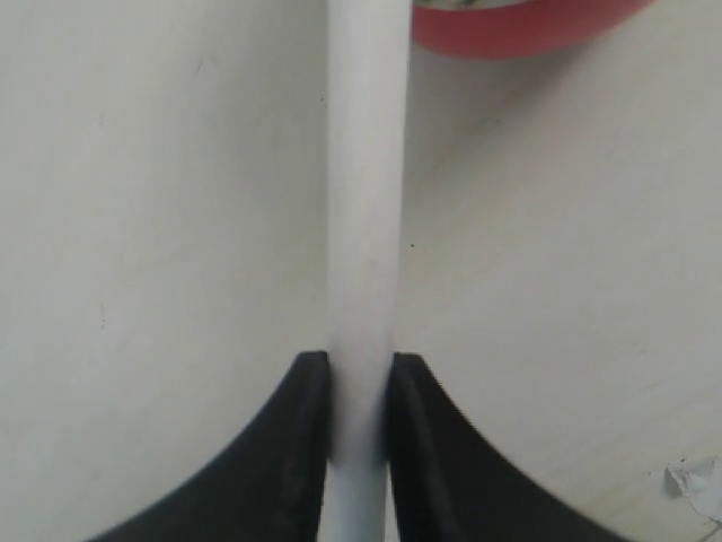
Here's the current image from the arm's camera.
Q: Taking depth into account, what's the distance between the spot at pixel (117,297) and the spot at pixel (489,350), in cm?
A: 21.8 cm
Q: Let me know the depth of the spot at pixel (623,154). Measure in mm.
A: 214 mm
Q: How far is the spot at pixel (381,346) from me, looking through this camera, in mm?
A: 103 mm
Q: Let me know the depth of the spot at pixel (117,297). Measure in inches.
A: 13.1 in
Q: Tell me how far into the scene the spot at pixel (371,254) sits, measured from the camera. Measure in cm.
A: 9.7 cm
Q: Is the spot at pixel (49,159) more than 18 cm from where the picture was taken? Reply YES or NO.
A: YES
